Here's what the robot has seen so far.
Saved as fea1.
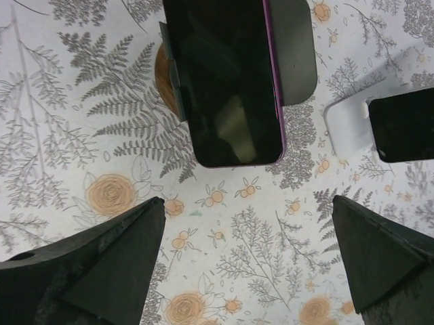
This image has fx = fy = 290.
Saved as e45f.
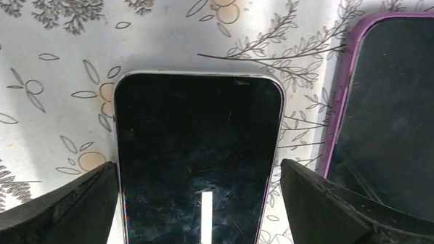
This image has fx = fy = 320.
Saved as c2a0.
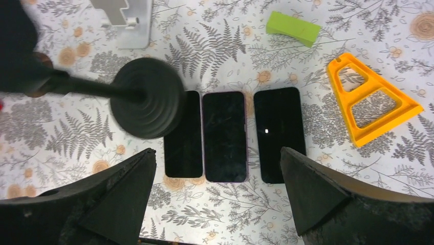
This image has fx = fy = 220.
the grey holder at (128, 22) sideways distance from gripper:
14.8 cm to the left
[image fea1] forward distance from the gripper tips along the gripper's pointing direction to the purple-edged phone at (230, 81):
8.3 cm
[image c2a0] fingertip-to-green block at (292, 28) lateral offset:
10.9 cm to the right
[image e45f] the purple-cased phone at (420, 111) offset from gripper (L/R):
9.9 cm to the right
